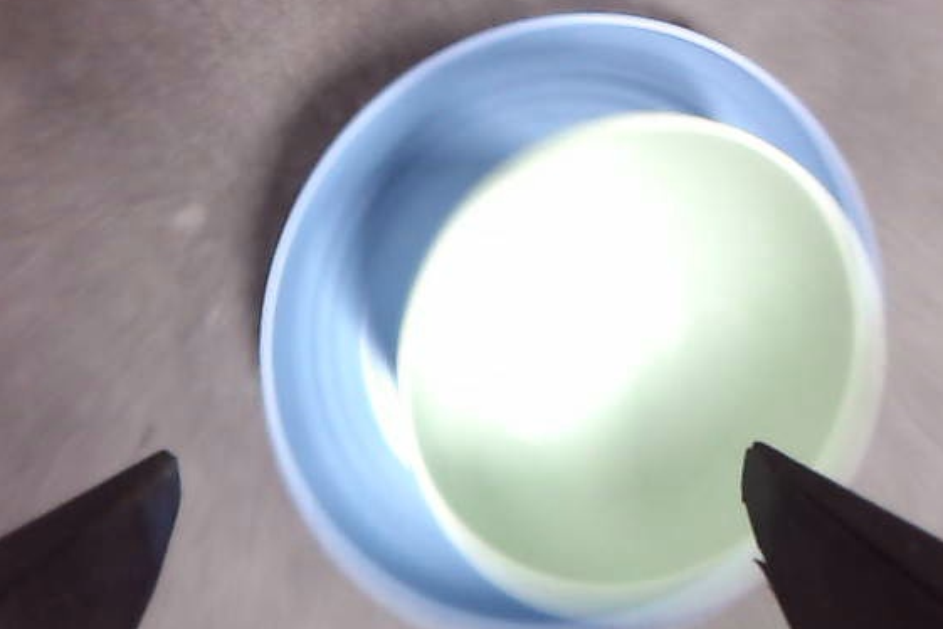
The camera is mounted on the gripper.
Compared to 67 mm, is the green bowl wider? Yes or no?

Yes

